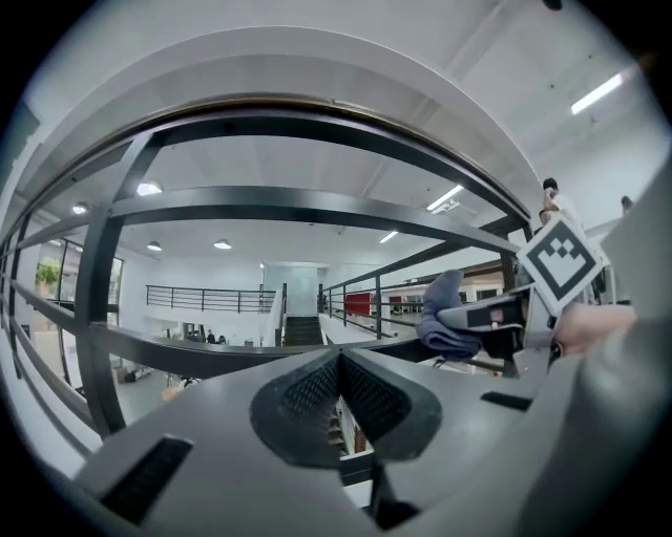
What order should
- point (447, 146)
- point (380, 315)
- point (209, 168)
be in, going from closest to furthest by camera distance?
point (447, 146), point (380, 315), point (209, 168)

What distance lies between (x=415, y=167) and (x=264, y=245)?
19.242 feet

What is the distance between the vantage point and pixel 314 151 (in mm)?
2920

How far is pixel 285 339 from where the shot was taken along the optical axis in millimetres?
4798

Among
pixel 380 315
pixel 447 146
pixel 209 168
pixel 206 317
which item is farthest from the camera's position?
pixel 206 317

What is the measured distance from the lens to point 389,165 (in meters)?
3.081

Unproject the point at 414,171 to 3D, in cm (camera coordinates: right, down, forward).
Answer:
(176.7, -234.5, 320.6)

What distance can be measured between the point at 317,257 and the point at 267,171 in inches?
151.72

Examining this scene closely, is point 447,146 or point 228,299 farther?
point 228,299

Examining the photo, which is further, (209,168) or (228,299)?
(228,299)

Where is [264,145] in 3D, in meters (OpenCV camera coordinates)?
(-1.566, -2.602, 2.610)

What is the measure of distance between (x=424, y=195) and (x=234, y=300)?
7541 mm

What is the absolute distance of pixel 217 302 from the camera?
5.315 m

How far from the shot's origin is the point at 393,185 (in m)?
3.768

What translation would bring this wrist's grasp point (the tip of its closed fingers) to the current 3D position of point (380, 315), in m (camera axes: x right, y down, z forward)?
(0.491, 0.496, 1.747)

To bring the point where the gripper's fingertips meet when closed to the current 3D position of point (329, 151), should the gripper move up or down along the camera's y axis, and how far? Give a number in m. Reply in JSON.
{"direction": "up", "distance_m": 2.597}

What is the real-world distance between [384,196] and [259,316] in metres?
5.999

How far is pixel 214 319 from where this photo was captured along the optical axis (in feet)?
16.595

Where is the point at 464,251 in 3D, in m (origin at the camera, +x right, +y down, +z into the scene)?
(3.890, -0.592, 4.183)

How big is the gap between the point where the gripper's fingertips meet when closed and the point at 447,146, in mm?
455

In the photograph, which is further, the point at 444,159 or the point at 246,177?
the point at 246,177

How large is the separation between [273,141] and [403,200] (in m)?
3.786

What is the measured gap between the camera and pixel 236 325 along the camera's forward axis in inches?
208.16

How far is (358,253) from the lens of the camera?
276.53 inches

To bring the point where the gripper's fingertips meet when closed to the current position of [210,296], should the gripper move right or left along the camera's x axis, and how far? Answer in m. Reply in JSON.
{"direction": "left", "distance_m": 5.129}

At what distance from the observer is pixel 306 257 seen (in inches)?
255.62

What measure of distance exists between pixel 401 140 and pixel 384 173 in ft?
12.598
